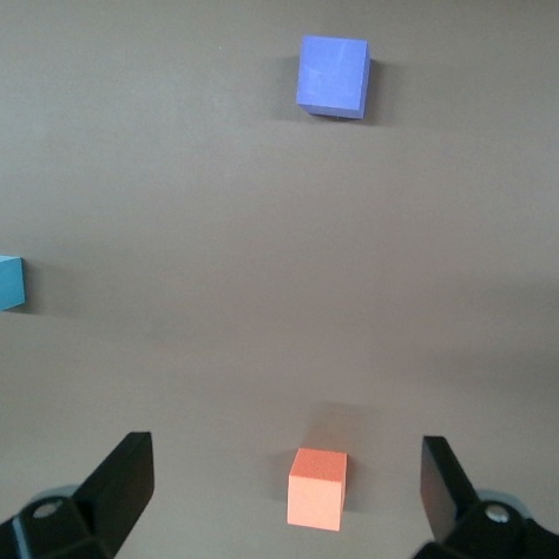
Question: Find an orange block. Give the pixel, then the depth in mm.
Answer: (319, 488), 504mm

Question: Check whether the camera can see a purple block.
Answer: yes

